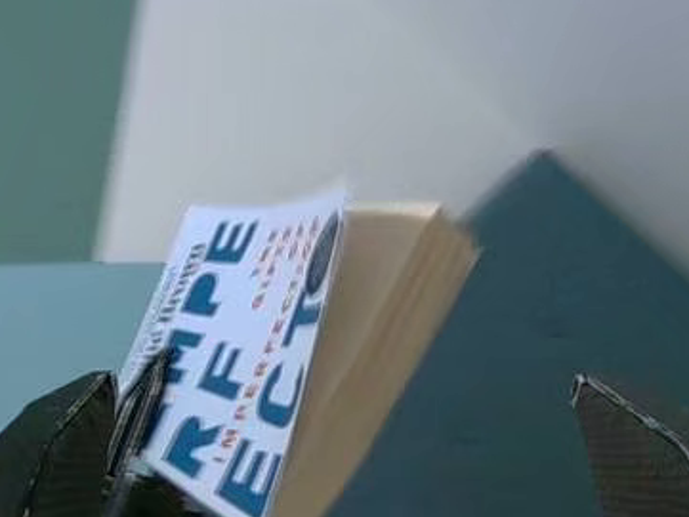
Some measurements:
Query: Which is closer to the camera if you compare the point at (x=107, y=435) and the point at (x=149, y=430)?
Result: The point at (x=107, y=435)
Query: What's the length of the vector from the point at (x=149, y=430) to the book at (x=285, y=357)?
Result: 9.6 cm
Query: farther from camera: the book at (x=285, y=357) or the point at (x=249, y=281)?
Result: The point at (x=249, y=281)
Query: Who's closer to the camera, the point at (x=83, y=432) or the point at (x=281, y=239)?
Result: The point at (x=83, y=432)
